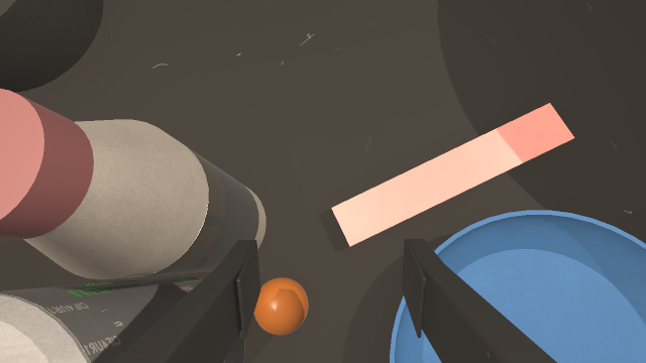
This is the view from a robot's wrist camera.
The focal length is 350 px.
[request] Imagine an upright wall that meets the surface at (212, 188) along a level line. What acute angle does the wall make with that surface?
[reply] 0 degrees
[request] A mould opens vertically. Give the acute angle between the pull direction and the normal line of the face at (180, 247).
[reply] 90 degrees
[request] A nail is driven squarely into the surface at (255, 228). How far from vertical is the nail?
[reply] 90 degrees
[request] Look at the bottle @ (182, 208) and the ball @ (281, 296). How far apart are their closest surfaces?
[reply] 17 mm
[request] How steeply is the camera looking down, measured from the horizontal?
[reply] 76 degrees
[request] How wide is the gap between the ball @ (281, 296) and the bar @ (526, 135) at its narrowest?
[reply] 32 mm
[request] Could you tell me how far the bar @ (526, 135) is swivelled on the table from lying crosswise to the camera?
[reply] 25 degrees
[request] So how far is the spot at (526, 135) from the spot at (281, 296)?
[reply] 151 mm
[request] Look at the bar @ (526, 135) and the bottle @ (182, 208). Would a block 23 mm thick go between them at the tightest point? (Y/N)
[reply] Y
